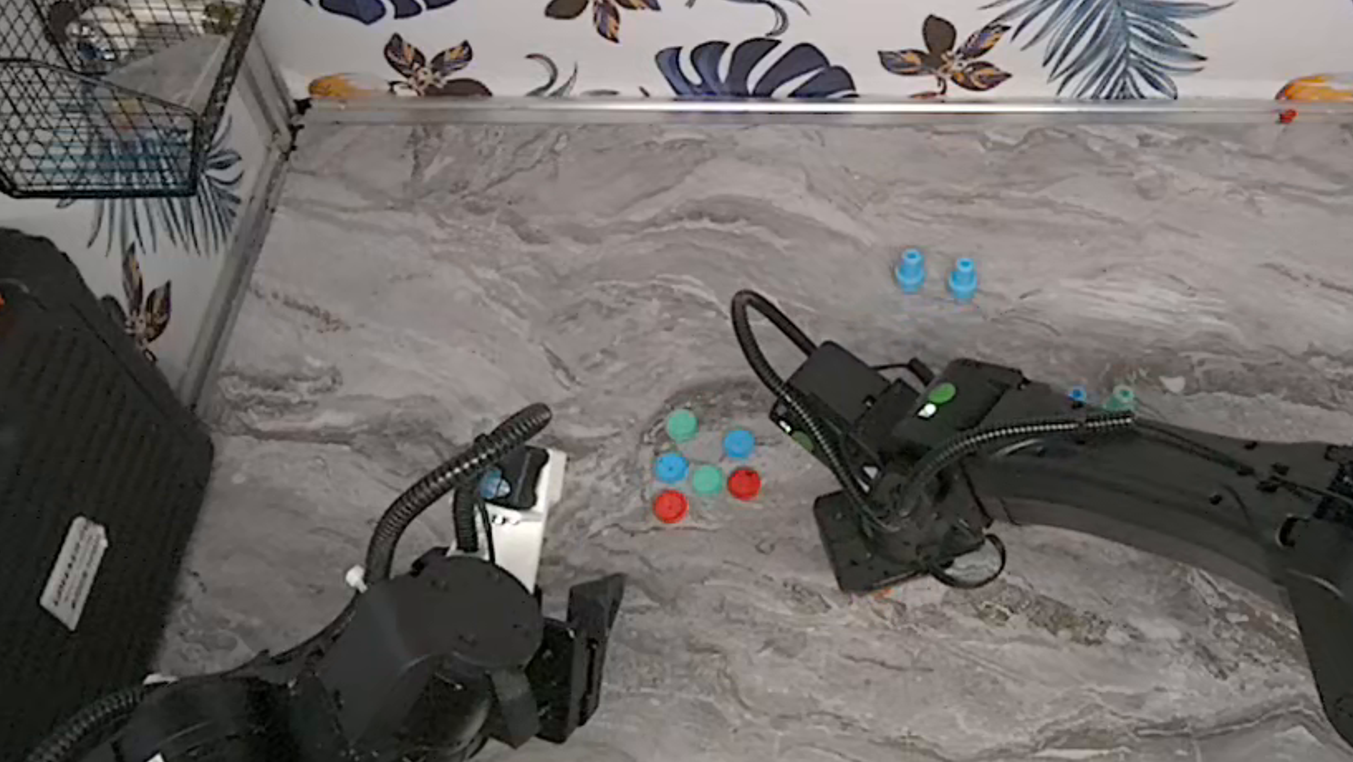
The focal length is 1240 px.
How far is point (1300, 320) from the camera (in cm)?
109.2
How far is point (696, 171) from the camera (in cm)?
119.6
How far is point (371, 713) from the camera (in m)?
0.472
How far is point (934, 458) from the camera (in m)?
0.621
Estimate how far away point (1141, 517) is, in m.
0.564
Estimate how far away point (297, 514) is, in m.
0.965
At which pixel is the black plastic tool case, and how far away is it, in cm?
(4, 555), 72.9 cm
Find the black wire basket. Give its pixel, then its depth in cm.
(86, 22), 84.7 cm
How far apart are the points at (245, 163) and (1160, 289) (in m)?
0.893
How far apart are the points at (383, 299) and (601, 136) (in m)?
0.265
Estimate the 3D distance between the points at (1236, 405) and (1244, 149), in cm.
30.3
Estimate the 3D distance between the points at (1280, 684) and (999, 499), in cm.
39.6
